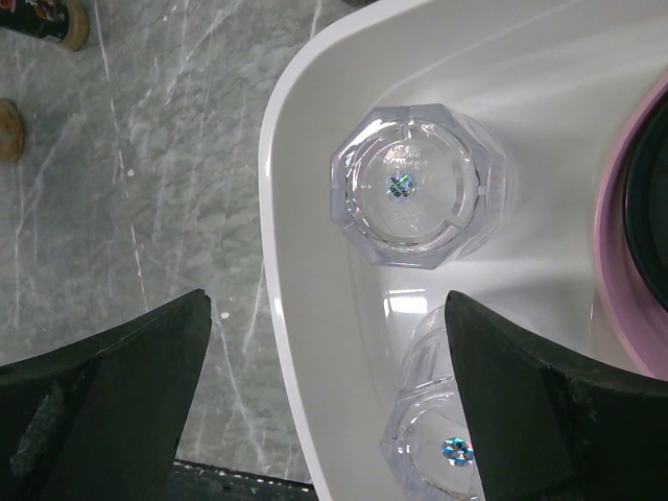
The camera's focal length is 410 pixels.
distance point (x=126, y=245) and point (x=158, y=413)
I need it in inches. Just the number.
11.1
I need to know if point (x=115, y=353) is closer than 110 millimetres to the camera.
yes
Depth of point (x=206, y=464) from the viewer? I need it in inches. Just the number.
13.9
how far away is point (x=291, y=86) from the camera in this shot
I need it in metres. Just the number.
0.182
